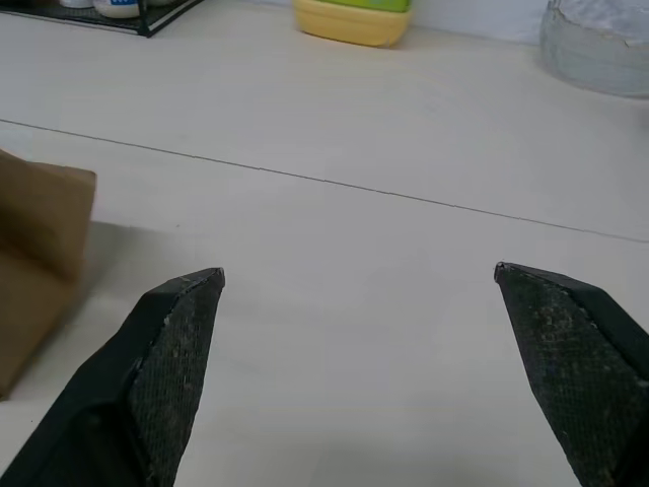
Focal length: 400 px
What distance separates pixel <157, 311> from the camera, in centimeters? I'd say 7.2 cm.
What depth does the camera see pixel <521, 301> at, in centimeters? Estimated at 9.1 cm.
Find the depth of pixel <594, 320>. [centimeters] 6.9 cm, roughly.
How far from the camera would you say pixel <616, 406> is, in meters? It's about 0.062 m away.
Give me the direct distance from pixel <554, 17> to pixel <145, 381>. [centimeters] Roughly 62.7 cm.
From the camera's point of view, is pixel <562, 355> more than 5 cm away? yes
